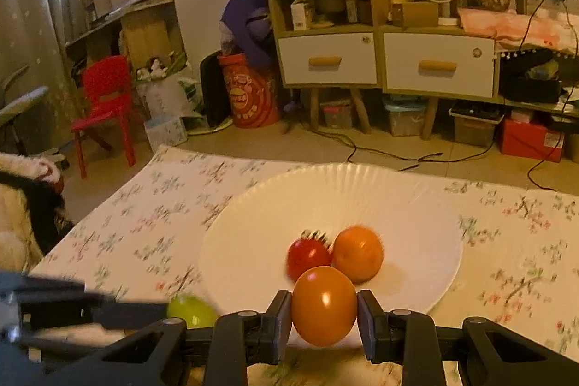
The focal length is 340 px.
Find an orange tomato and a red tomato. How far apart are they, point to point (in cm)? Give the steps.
Orange tomato: at (358, 253), depth ≈ 25.5 cm
Red tomato: at (309, 251), depth ≈ 26.7 cm
Difference across the image ≈ 3.7 cm
Depth difference = 26.7 - 25.5 = 1.2 cm
Distance = sqrt(difference across the image^2 + depth difference^2) = sqrt(3.7^2 + 1.2^2) = 3.9 cm
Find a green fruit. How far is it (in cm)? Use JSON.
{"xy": [189, 307], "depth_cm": 17.3}
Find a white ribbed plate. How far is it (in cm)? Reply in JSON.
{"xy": [409, 211], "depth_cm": 30.1}
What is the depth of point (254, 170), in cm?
44.5
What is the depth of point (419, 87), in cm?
103.8
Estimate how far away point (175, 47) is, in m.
1.61
